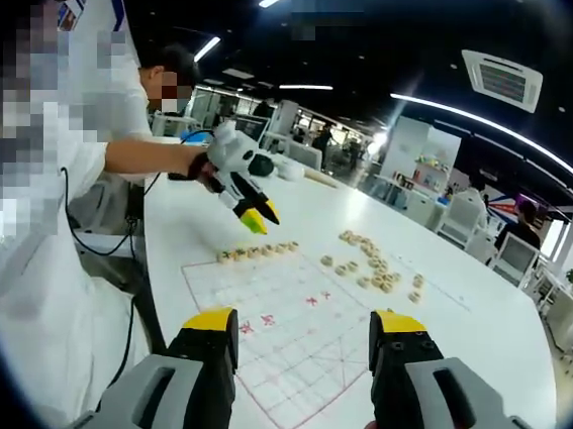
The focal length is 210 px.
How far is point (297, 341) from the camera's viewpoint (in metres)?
0.244

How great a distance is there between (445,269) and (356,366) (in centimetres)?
56.1

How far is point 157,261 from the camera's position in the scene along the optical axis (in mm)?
302

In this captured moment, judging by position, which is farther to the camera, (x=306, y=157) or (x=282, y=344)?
(x=306, y=157)

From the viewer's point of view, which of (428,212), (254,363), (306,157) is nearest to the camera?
(254,363)

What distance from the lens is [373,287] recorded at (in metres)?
0.396

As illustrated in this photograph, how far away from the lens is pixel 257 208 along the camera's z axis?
15.76 inches

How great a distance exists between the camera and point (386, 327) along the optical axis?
0.080 metres

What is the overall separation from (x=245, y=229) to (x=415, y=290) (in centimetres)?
43.3

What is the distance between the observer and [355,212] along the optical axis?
33.91 inches

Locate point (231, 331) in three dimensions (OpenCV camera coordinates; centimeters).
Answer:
(-2.7, 5.5, 8.7)

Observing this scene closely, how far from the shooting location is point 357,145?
14.932ft

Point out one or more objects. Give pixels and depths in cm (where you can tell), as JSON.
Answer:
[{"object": "cable", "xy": [98, 253]}, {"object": "board", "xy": [289, 322], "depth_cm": 27.3}]

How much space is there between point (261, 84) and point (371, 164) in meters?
3.630

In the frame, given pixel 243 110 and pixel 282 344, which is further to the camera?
pixel 243 110

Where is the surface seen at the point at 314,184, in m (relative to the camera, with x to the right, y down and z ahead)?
(0.157, -0.169, 1.168)

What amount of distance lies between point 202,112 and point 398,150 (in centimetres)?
484.9

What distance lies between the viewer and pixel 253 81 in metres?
4.908
